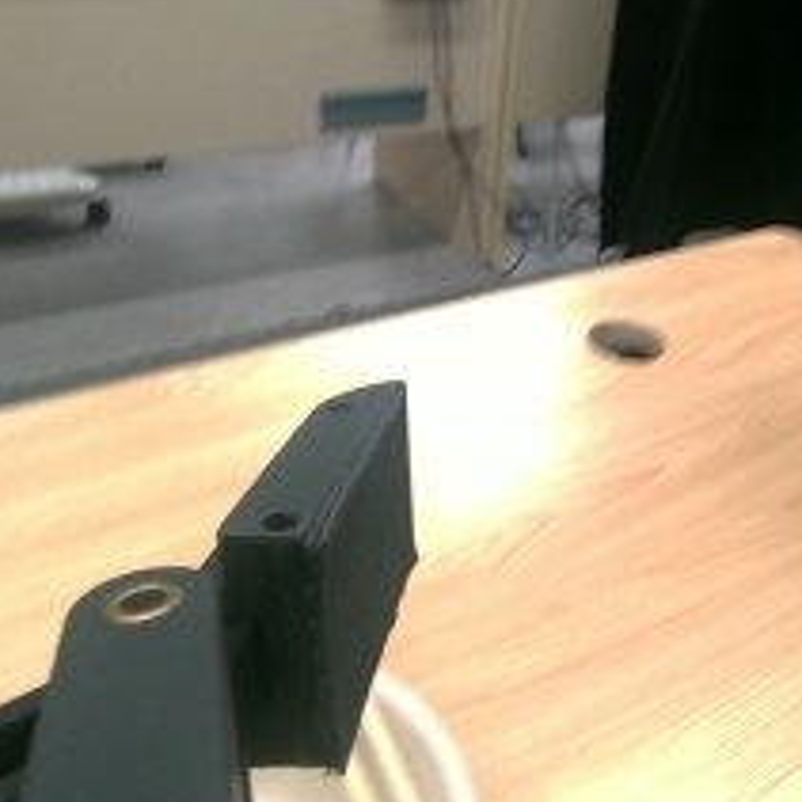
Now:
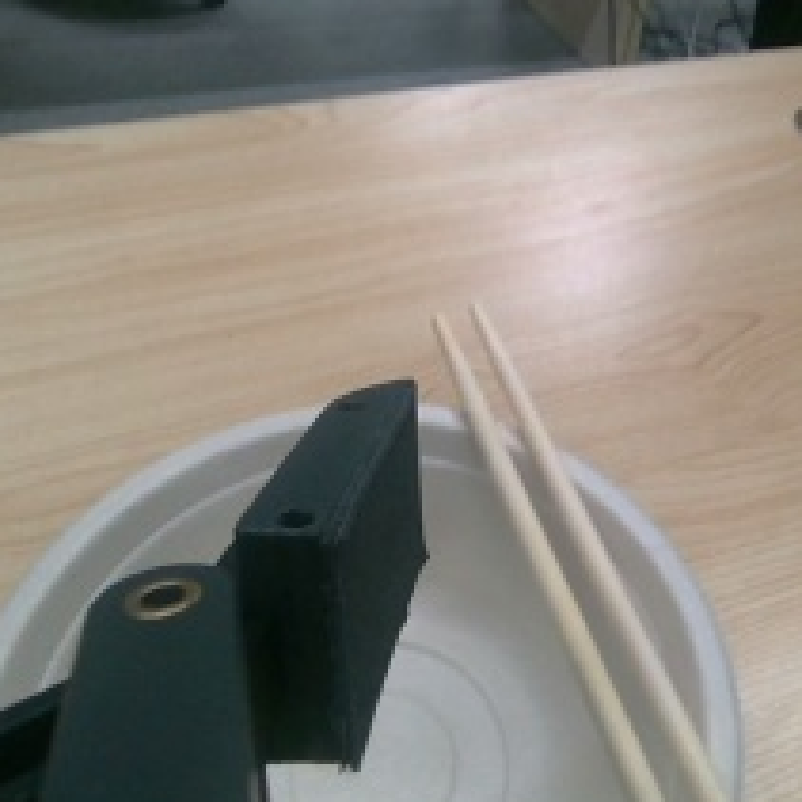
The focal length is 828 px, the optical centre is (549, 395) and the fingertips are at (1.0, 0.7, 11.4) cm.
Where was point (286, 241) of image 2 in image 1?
[160, 497]
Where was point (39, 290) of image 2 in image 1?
out of view
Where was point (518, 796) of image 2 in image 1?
out of view
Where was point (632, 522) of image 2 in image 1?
[418, 718]
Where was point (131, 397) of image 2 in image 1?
[24, 655]
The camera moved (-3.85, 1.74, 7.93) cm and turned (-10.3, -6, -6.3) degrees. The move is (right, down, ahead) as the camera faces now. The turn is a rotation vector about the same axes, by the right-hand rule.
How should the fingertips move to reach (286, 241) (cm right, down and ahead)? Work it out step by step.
In image 1: (160, 497)
Lens distortion: small
Corrected for the turn = (160, 497) rotated by (10.3, 6, 6.3) degrees = (261, 310)
Disparity in y = 310 - 241 = 69 px
Pixels from centre = 310 - 395 = -85 px
Depth = (focal length * move down - pixels from centre * move ahead) / disparity = (828 * 1.74 - (-85) * 7.93) / 69 = (1440.72 - (-674.05)) / 69 = 2114.77 / 69 = 30.6 cm
Right of the camera = (x - centre x) * depth / focal length = (286 - 549) * 30.6 / 828 = -9.7 cm
Down from the camera = (y - centre y) * depth / focal length = (241 - 395) * 30.6 / 828 = -5.7 cm
Offset = (right, down, depth) - fingertips = (-9.7, -5.7, 30.6) - (1.0, 0.7, 11.4) = (-10.7, -6.4, 19.2) cm
Would the fingertips close on that exact spot? no
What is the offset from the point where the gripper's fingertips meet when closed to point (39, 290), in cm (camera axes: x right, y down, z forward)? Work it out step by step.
In image 1: out of view, so can't triangulate
Estimated depth: about 26.3 cm
Right of the camera = (x - centre x) * depth / focal length = (39 - 549) * 26.3 / 828 = -16.2 cm
Down from the camera = (y - centre y) * depth / focal length = (290 - 395) * 26.3 / 828 = -3.3 cm
Offset = (right, down, depth) - fingertips = (-16.2, -3.3, 26.3) - (1.0, 0.7, 11.4) = (-17.2, -4.0, 14.9) cm
Would the fingertips close on that exact spot? no
